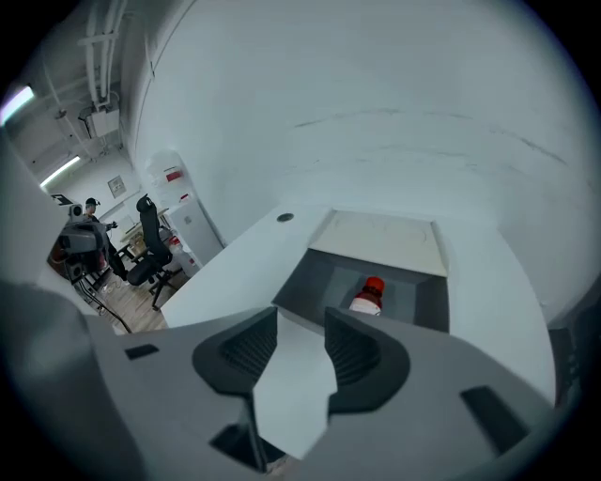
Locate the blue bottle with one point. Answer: No blue bottle in view, so I can't say.
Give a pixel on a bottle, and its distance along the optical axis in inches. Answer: x=368, y=296, 7.1 inches
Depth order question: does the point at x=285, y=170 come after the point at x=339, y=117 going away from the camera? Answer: Yes.
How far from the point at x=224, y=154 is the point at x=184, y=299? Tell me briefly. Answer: Looks like 25.8 inches.
